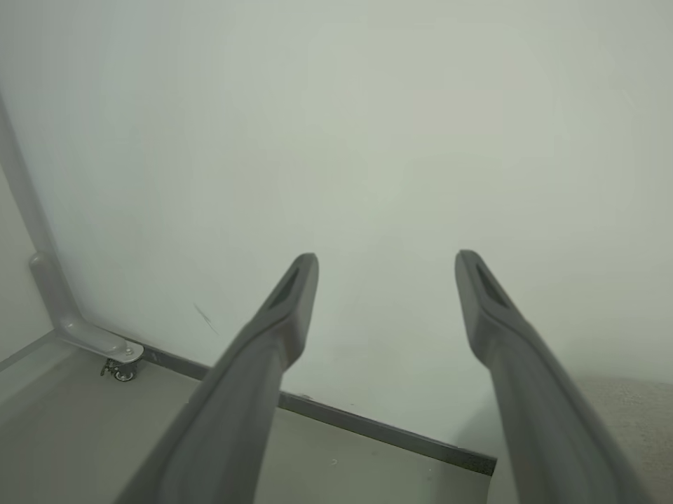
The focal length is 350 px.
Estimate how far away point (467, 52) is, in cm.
31.9
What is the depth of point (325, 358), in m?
0.574
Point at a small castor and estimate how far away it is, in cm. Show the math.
Location: (123, 372)
Endpoints: (102, 368), (136, 372)
Span in the image = sqrt((136 - 102)^2 + (372 - 368)^2) = 34 px
Actual span: about 6.9 cm
Distance = focal length * actual span / span in the image = 350 * 6.9 / 34 = 71.0 cm
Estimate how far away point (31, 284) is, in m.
0.634
